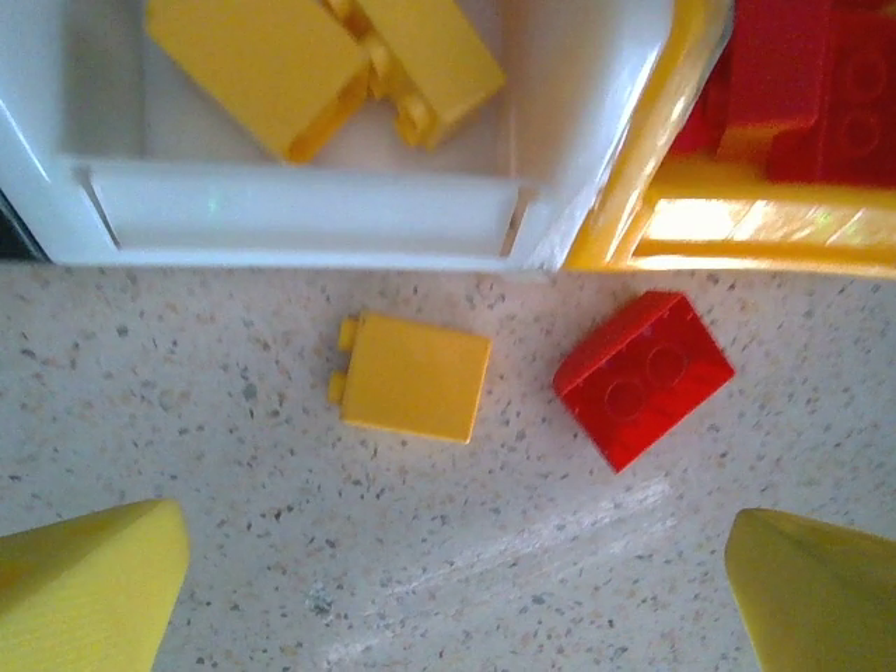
Measured from the camera, the white bin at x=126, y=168 is 108 millimeters away.
From the fingertips, the distance to the red lego at x=648, y=364 comes to 91 millimeters.
To line the gripper up with the yellow brick at x=284, y=69, it needs to move 39 millimeters to the left.
The up/down move of the end effector in its own frame that lines it up with the yellow brick at x=284, y=69 is 71 millimeters up.
For the fingertips to be even with the yellow brick at x=284, y=69, the arm must advance 67 millimeters.
To be in line with the white bin, the fingertips should slide 66 millimeters to the left.
